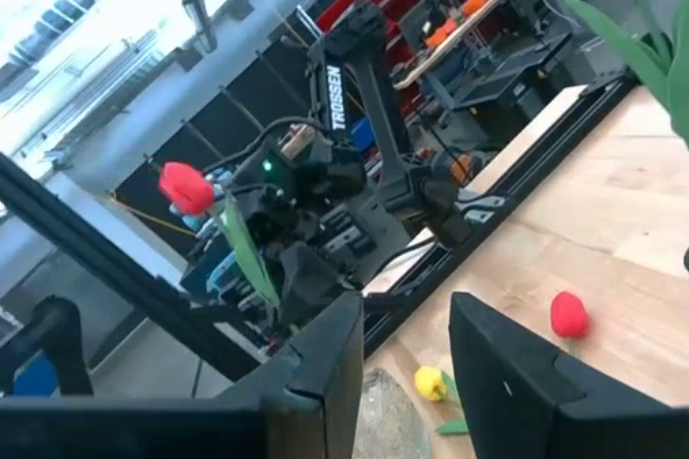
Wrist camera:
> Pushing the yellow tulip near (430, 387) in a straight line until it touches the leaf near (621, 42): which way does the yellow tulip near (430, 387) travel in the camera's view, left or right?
right
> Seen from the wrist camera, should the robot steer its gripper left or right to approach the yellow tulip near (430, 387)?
right
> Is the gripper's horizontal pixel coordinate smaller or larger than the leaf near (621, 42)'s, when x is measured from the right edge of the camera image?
larger
